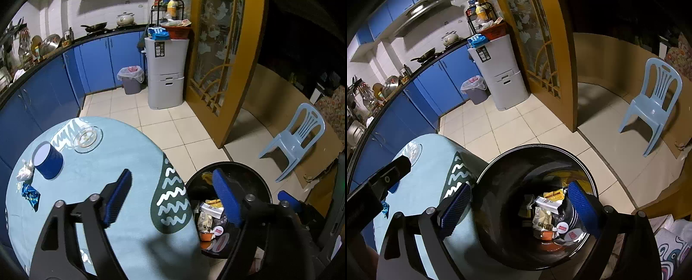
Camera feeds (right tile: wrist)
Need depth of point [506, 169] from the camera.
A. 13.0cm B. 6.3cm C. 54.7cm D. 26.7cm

D. 26.7cm

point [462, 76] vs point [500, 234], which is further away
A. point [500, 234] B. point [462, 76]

B. point [462, 76]

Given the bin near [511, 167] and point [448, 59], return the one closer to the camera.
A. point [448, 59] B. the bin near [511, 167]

B. the bin near [511, 167]

